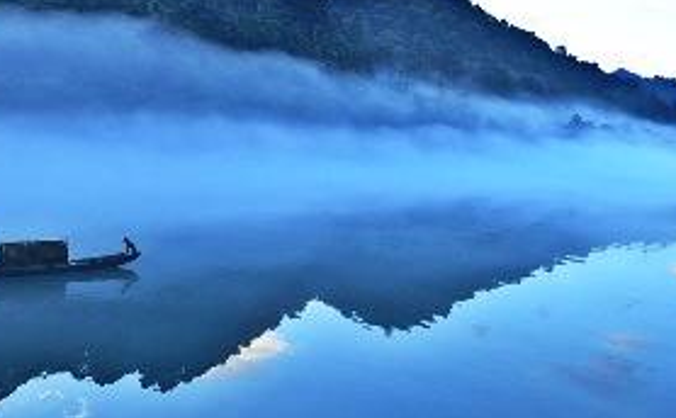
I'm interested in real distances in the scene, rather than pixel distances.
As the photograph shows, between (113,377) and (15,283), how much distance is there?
535 cm

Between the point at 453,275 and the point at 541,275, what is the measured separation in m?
2.42

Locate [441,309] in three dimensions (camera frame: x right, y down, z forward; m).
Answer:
(2.33, 2.23, 16.87)

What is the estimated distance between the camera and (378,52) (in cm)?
4952

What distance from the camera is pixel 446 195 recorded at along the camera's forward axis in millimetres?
44499

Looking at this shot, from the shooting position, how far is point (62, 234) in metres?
21.8

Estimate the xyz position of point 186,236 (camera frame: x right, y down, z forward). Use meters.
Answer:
(-5.16, 0.90, 25.48)

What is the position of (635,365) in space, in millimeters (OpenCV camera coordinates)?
(4747, 2470, 11997)

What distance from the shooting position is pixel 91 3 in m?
33.2

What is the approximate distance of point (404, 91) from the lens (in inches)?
1898

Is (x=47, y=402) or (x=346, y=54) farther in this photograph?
(x=346, y=54)

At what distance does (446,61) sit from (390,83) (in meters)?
8.26

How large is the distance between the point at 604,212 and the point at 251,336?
90.3 ft

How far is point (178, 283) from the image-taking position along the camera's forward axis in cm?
1837

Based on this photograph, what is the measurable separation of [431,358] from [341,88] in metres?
32.4

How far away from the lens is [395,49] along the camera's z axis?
51.7 m

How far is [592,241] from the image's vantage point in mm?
26964

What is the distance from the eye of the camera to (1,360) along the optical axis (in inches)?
443

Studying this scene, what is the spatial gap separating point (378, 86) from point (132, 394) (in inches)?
1477
